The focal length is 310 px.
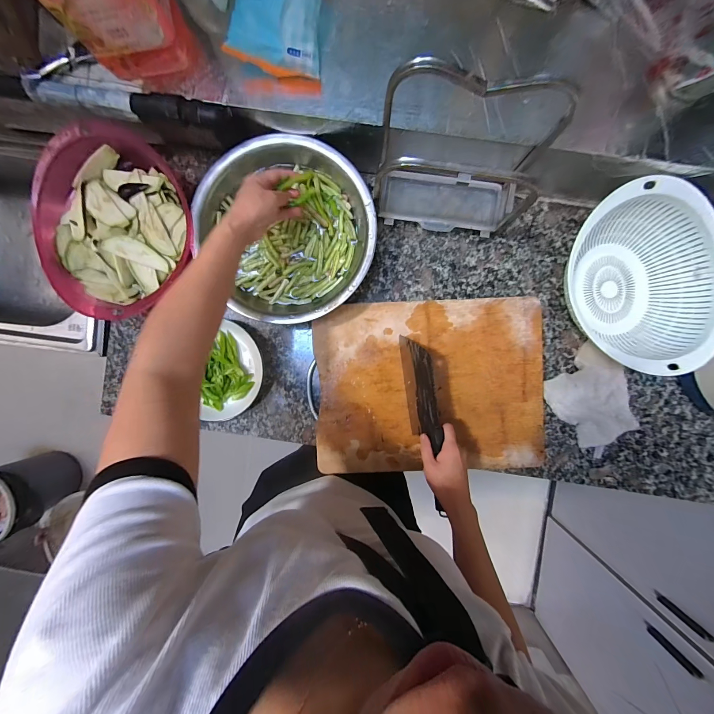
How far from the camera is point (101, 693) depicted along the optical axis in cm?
13.8

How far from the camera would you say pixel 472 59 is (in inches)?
16.06

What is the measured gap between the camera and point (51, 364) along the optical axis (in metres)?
1.55

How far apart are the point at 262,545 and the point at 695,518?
3.172 feet

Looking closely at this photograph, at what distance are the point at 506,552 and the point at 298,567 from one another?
148.2 centimetres

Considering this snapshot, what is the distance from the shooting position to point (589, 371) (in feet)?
1.74

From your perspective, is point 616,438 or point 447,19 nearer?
point 447,19

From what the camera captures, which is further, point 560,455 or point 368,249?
point 560,455

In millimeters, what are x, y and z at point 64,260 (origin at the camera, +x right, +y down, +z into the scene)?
(-451, -148, 479)

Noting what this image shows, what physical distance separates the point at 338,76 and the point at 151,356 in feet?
1.40

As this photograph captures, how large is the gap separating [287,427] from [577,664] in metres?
1.28

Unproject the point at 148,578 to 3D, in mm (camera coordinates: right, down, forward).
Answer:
(-121, 129, 181)

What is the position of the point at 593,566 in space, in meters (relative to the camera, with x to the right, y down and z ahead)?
(0.760, 0.675, 1.002)

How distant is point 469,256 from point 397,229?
134 millimetres

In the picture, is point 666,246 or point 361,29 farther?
point 666,246

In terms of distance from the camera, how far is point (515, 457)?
534mm

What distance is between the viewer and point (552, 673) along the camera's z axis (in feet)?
3.46

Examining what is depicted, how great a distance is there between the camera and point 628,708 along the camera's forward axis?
0.86 metres

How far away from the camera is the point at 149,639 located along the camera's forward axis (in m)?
0.16

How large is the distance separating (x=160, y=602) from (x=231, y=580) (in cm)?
4.4

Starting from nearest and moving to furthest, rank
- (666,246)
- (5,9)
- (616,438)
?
(5,9) < (666,246) < (616,438)

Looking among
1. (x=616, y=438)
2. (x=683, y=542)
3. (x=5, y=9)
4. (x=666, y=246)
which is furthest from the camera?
(x=683, y=542)

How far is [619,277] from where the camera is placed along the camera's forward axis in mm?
526
